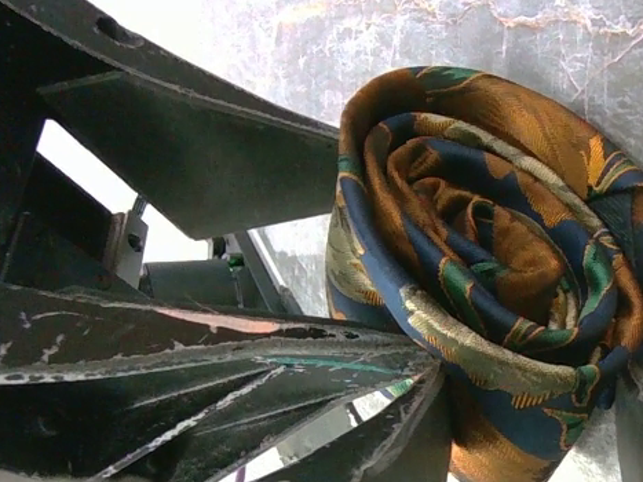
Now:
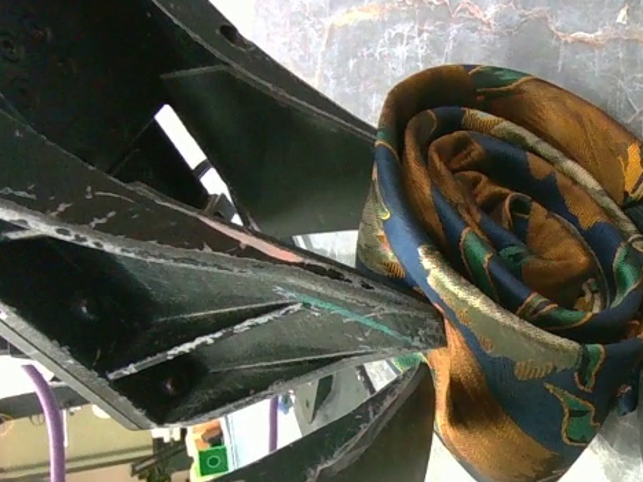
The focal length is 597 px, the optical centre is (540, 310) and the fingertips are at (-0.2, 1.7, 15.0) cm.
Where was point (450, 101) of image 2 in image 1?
[402, 108]
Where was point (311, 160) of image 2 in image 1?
[244, 162]
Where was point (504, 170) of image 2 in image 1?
[462, 172]
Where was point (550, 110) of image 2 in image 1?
[503, 106]
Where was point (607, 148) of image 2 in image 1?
[567, 141]
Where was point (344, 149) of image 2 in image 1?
[284, 147]
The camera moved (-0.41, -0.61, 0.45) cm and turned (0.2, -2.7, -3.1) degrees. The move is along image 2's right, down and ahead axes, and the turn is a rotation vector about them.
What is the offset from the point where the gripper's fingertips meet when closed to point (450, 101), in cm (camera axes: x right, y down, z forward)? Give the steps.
Same point in image 1: (402, 108)
Lens distortion: small
Without the rotation = (402, 108) rotated by (-0.2, 2.7, 3.1) degrees = (442, 106)
Shift in x = 442 - 450 = -8 px, too small to triangulate
Depth by eye ≈ 15.5 cm
Right of the camera = (x - centre x) × depth / focal length = (450 - 540) × 15.5 / 597 = -2.3 cm
Down from the camera = (y - centre y) × depth / focal length = (101 - 310) × 15.5 / 597 = -5.4 cm
Offset = (right, down, depth) - fingertips = (-2.3, -5.4, 15.5) - (-0.2, 1.7, 15.0) = (-2.1, -7.1, 0.5) cm
Between the fingers? no
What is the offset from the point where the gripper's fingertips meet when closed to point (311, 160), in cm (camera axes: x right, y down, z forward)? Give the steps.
Same point in image 1: (244, 162)
Lens distortion: too large to triangulate
Depth by eye ≈ 17.8 cm
Right of the camera = (x - centre x) × depth / focal length = (311 - 540) × 17.8 / 597 = -6.8 cm
Down from the camera = (y - centre y) × depth / focal length = (160 - 310) × 17.8 / 597 = -4.5 cm
Offset = (right, down, depth) - fingertips = (-6.8, -4.5, 17.8) - (-0.2, 1.7, 15.0) = (-6.6, -6.2, 2.8) cm
Between the fingers? no
